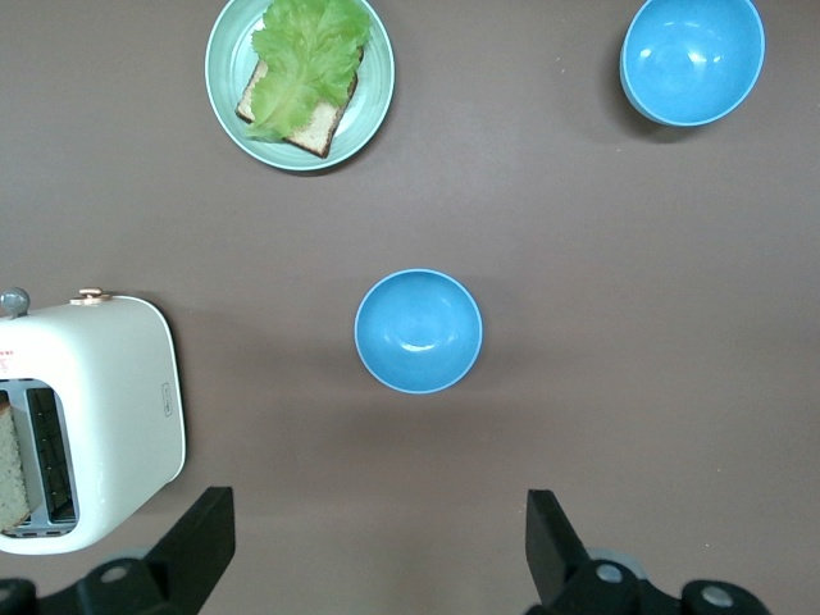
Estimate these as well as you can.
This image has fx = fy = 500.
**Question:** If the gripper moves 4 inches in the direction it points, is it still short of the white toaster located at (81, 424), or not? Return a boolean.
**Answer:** true

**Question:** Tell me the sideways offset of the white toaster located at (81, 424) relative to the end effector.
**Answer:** In the left-right direction, the white toaster located at (81, 424) is displaced from the claw by 11.0 inches left.

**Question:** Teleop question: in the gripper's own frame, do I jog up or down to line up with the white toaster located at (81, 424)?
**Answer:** In the gripper frame, pointing straight at the white toaster located at (81, 424) requires the gripper to move down.

